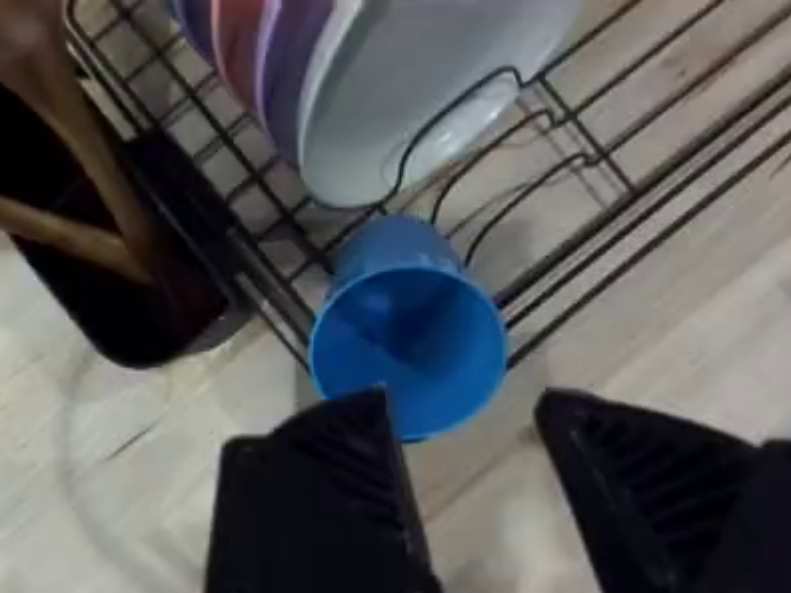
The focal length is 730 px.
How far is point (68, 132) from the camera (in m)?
0.253
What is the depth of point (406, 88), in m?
0.340
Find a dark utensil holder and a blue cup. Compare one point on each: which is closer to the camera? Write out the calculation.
Dark utensil holder: at (110, 316), depth ≈ 29.7 cm
Blue cup: at (410, 330), depth ≈ 34.2 cm
Comparison: 29.7 < 34.2
Closer to the camera: dark utensil holder
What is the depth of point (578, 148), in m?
0.394
